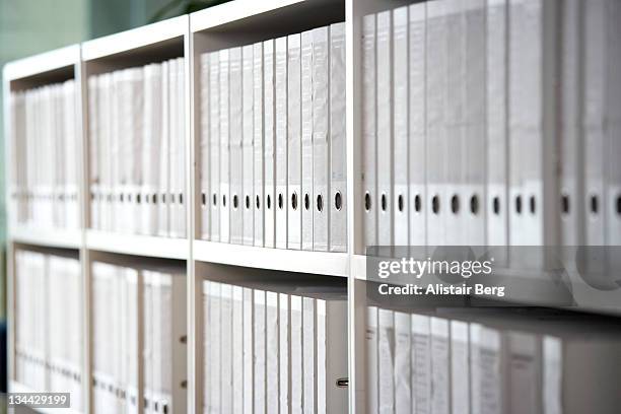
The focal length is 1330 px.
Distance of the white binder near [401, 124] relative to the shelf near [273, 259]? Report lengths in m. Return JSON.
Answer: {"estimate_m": 0.4}
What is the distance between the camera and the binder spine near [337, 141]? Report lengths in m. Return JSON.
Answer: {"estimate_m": 1.9}
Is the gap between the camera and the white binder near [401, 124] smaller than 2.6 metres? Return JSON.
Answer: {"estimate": true}
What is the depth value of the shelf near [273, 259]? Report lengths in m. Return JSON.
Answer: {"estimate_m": 2.0}
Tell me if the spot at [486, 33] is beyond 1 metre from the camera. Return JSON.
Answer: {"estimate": true}
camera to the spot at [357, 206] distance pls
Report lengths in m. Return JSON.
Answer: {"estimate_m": 1.8}
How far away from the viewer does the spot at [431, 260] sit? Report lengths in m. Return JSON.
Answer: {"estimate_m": 1.7}
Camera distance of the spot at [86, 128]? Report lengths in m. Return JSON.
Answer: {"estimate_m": 2.5}
